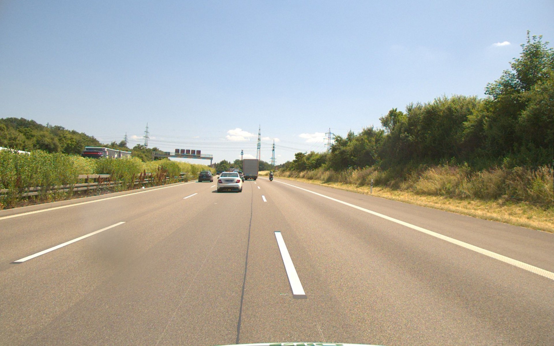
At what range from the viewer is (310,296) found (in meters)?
5.80

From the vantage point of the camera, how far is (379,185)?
4186cm

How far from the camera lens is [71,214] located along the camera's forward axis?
1616 cm

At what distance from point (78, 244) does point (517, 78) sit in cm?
2758

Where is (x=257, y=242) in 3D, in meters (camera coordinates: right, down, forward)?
(-0.51, 1.49, 10.01)

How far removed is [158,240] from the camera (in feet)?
33.8

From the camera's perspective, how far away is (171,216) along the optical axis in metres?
15.9

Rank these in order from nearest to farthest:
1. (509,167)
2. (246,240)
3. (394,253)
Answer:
(394,253) → (246,240) → (509,167)

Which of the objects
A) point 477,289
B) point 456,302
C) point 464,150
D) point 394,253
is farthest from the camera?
point 464,150

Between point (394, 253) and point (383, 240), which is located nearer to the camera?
point (394, 253)

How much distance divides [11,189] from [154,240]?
31.2 feet

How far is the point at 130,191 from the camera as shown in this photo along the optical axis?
1215 inches

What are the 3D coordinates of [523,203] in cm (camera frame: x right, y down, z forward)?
(1013, 132, 1953)

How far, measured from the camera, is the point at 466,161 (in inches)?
1281

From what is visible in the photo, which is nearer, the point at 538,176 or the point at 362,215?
the point at 362,215

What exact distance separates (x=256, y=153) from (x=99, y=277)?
72.4 metres

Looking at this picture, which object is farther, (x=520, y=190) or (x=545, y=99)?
(x=545, y=99)

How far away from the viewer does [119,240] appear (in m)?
10.2

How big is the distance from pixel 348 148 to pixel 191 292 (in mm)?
58568

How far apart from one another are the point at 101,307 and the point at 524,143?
84.4 feet

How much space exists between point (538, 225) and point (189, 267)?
37.4 ft

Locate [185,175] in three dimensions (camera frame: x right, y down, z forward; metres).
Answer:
(-12.47, 0.70, 60.87)

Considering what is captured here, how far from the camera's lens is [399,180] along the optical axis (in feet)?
125
